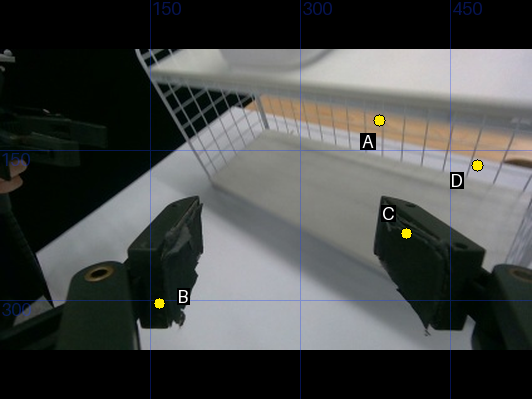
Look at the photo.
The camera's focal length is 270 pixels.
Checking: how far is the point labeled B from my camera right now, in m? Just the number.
0.071
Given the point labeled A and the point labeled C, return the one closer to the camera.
point labeled C
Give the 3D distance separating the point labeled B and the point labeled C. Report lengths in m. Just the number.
0.071
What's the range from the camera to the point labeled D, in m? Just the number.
0.326
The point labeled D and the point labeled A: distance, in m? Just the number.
0.170
